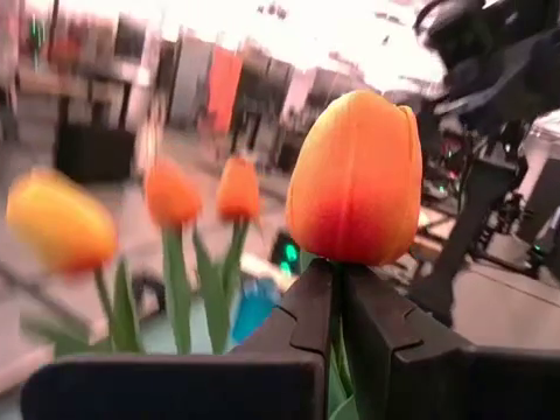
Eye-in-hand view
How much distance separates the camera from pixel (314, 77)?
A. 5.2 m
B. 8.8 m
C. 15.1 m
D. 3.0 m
A
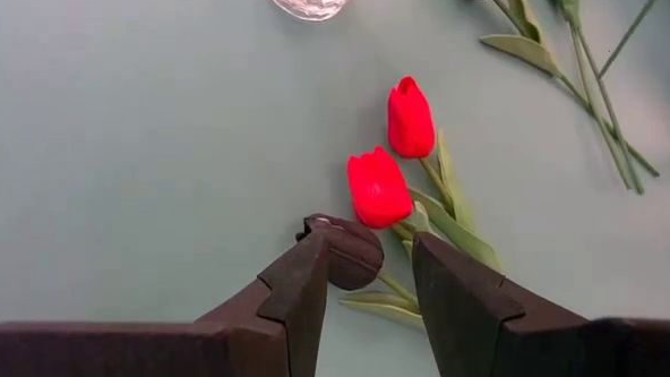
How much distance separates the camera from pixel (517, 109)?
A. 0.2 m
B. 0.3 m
B
